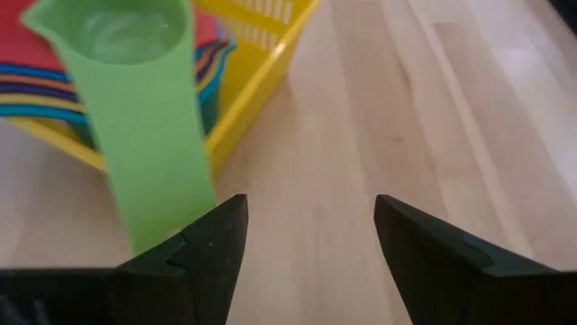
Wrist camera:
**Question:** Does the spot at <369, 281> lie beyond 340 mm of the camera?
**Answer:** No

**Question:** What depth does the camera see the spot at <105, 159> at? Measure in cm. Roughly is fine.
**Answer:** Somewhere near 10 cm.

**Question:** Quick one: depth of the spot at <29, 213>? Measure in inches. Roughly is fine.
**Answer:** Around 6 in.

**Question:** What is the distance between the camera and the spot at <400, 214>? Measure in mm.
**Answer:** Somewhere near 87 mm.

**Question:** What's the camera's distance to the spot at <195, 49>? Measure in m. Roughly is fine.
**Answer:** It's about 0.13 m away.

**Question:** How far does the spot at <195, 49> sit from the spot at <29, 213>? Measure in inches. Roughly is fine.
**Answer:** About 5 in.

